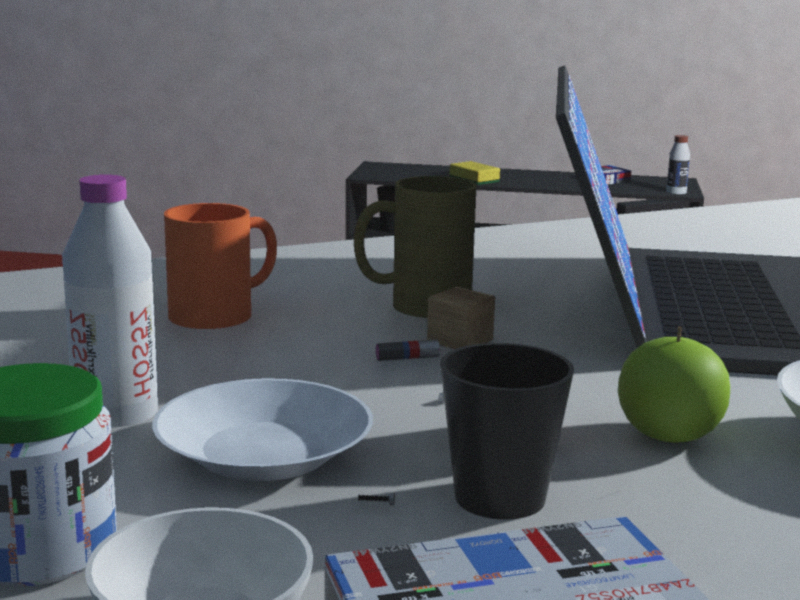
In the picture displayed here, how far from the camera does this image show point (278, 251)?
1255mm

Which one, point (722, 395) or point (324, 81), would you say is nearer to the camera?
point (722, 395)

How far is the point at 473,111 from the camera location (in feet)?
13.964

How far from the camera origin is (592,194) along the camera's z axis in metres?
0.909

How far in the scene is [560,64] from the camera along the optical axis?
13.648 ft

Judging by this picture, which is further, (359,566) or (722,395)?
(722,395)

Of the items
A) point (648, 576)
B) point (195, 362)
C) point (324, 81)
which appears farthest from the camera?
point (324, 81)

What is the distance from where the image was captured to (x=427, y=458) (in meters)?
0.776

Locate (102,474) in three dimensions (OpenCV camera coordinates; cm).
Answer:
(-15.7, 9.2, 62.7)

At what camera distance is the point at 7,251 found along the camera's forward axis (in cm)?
470.2

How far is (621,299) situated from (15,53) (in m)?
3.993

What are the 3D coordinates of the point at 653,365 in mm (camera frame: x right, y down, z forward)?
(167, 43, 782)

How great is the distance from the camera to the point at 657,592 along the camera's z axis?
1.682 ft

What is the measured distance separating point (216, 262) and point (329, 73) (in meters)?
3.395

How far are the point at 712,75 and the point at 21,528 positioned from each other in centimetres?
381.9

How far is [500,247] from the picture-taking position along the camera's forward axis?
1289mm

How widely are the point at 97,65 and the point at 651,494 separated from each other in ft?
13.231

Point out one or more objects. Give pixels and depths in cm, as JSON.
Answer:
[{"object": "plate", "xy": [262, 427], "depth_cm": 80.8}, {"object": "mug", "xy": [212, 264], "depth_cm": 99.6}]
